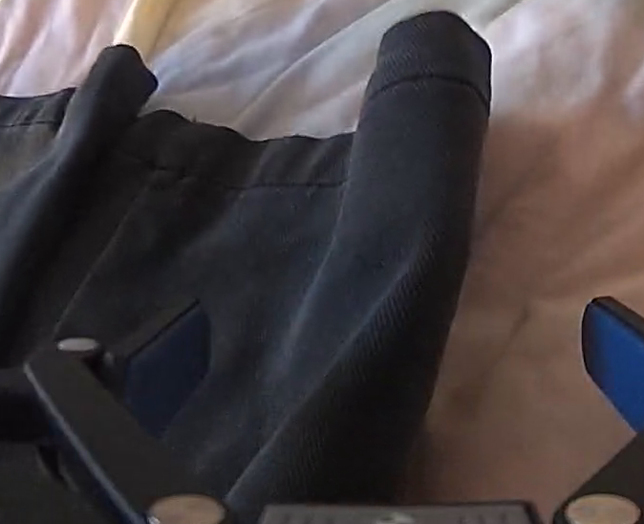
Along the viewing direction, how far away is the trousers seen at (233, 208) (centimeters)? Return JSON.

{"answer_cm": 25.3}

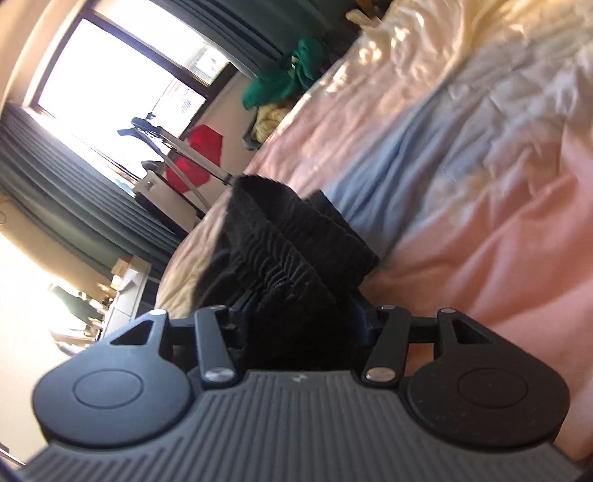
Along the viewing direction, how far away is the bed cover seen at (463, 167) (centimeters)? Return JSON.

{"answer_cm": 20.5}

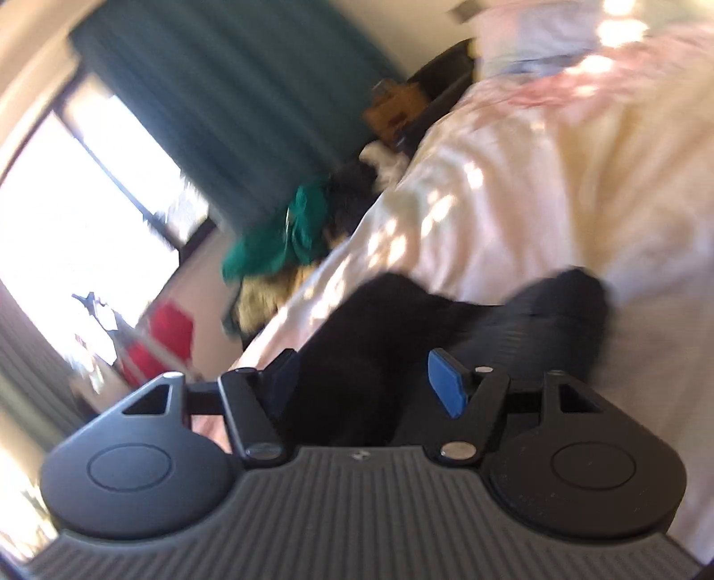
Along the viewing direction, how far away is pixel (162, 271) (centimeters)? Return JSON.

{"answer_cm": 154.9}

